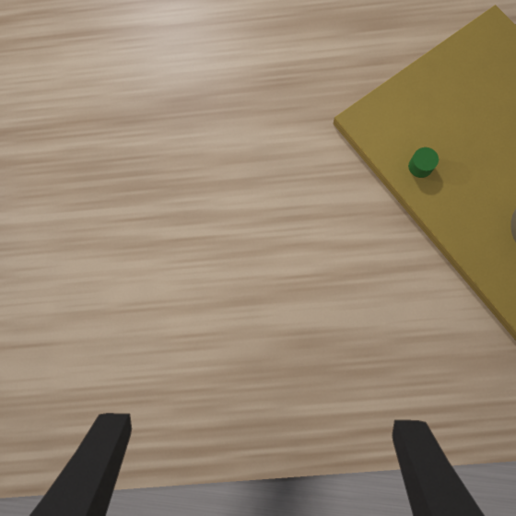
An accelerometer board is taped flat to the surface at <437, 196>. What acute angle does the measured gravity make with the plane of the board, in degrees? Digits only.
90
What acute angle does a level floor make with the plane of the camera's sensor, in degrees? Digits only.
13
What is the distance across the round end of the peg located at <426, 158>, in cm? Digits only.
1.4
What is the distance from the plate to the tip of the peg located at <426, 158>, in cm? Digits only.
1.0
